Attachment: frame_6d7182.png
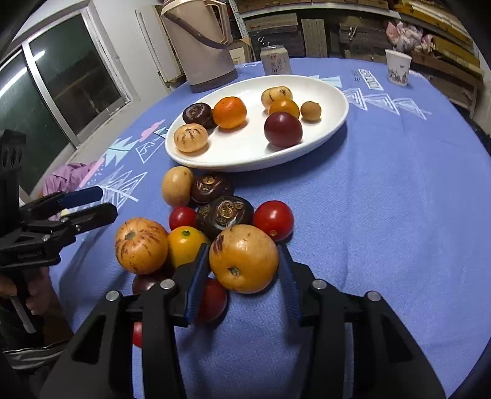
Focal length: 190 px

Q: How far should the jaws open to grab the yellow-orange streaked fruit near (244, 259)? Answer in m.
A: 0.042 m
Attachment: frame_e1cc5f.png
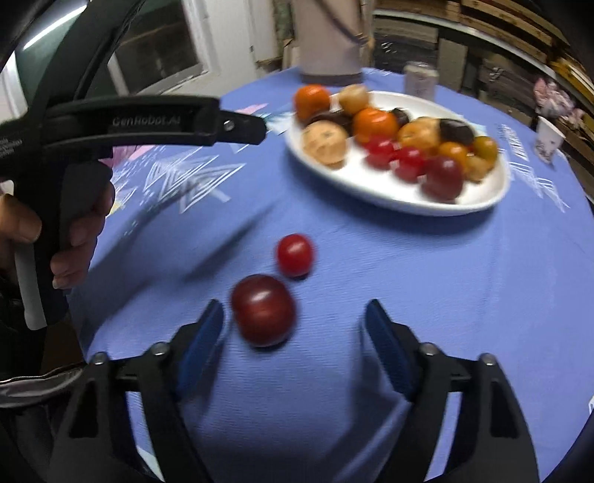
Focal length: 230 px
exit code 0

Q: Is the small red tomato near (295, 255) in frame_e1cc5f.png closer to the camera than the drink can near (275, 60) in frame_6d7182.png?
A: yep
